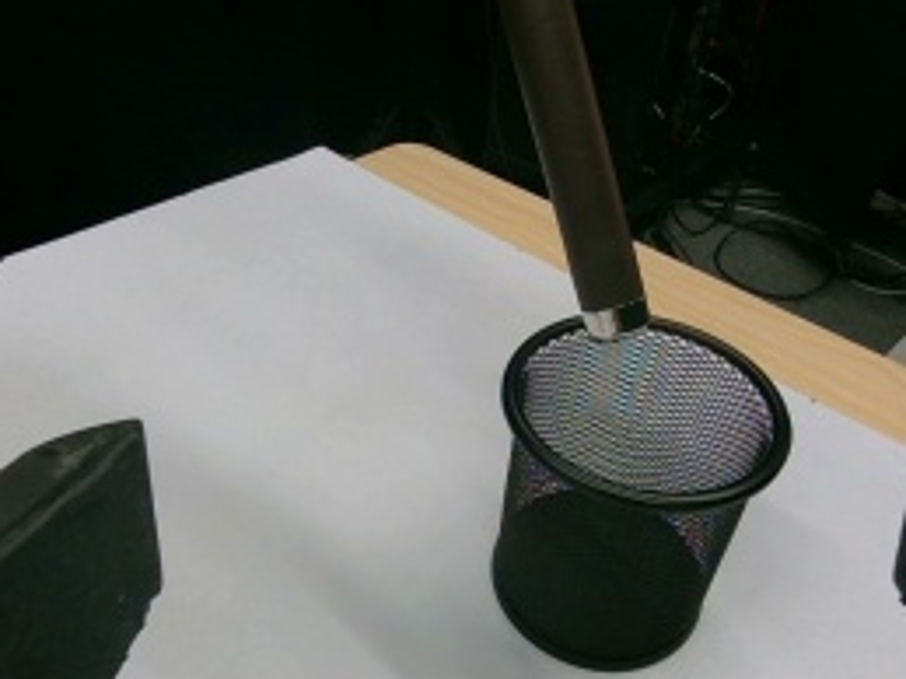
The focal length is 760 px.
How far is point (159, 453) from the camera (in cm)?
34.5
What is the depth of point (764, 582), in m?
0.306
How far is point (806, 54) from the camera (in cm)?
164.0
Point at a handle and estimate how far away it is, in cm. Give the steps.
Pixel: (578, 208)
Opposite edges: (544, 162), (605, 146)
Size in the image = √((605 - 544)² + (162 - 146)²) = 63 px
Actual size ≈ 1.7 cm
Depth = focal length × actual size / size in the image = 760 × 1.7 / 63 = 20.5 cm
